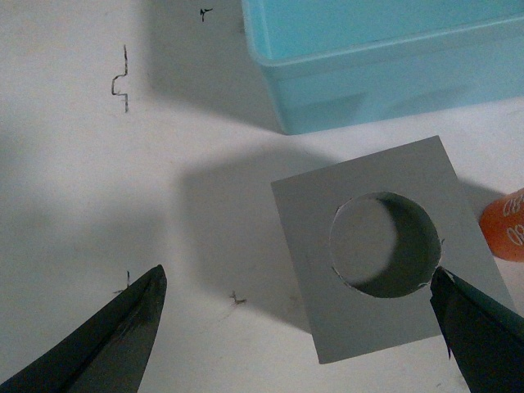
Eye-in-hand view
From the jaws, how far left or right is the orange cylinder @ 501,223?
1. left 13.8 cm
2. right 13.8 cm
2
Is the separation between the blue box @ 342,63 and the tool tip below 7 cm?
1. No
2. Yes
1
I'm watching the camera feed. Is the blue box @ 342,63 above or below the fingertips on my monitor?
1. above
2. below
1
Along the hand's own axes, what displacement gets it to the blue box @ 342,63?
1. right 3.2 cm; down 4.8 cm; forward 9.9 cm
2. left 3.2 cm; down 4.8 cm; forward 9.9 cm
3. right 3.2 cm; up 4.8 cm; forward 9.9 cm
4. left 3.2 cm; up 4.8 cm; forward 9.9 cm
3
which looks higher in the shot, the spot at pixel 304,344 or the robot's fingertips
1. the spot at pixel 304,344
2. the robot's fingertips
2
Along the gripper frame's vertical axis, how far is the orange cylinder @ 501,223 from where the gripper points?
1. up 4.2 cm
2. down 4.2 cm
2
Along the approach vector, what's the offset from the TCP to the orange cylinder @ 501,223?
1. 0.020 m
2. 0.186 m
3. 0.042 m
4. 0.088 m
4
